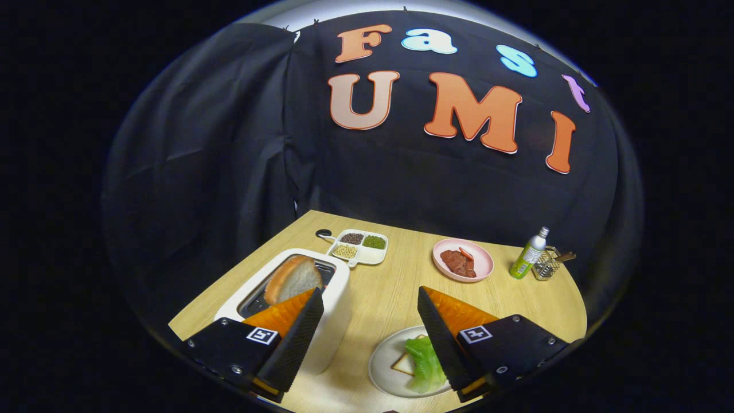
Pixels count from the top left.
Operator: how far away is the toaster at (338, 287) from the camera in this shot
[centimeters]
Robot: Approximately 21.9 cm.
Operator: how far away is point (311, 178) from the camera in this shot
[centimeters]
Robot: Approximately 97.5 cm.
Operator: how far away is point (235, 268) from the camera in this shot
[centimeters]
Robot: Approximately 39.6 cm.
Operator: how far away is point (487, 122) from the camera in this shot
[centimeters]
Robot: Approximately 51.1 cm.
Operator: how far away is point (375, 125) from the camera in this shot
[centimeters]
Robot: Approximately 69.9 cm.
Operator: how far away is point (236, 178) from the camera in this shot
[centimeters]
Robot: Approximately 67.9 cm.
